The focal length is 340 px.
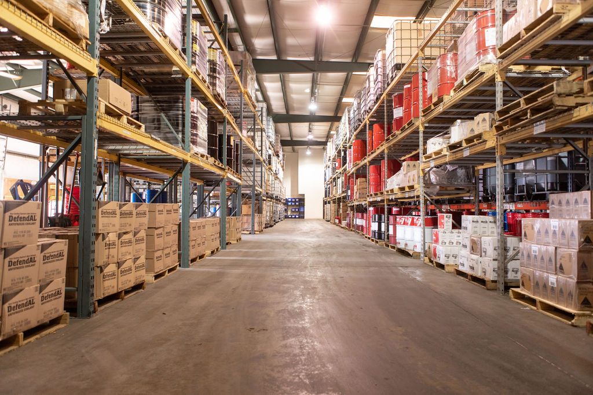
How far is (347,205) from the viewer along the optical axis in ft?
58.7

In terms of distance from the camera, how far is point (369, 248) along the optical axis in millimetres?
8812

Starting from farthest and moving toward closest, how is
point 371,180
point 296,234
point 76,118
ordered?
point 296,234
point 371,180
point 76,118

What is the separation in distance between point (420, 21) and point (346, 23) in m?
4.25

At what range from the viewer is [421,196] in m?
6.64

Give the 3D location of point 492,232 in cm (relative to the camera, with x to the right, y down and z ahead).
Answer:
(284, 51, 488)

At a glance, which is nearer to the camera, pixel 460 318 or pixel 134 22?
pixel 460 318

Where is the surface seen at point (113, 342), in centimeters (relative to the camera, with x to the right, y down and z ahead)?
(-144, 114, 264)

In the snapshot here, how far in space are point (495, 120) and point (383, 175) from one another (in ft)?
18.3

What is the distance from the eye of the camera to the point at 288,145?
3059 cm

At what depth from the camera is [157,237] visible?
16.0 ft

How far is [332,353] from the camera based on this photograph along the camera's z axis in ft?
8.11

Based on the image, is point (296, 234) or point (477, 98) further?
point (296, 234)

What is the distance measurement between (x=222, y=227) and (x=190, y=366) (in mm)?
6541

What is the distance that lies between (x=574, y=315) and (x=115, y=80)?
7078 mm

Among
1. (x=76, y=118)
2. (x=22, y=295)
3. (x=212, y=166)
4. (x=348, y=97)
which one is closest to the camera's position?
(x=22, y=295)

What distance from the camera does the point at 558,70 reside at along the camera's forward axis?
4297 mm

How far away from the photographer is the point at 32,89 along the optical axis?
13.6 m

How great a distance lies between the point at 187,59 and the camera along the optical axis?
19.2 feet

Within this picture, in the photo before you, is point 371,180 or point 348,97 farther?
point 348,97

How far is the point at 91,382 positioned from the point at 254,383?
0.99m

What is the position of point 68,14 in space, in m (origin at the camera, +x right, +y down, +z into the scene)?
(-1.92, -1.54, 2.84)

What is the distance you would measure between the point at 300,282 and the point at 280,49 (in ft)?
39.2
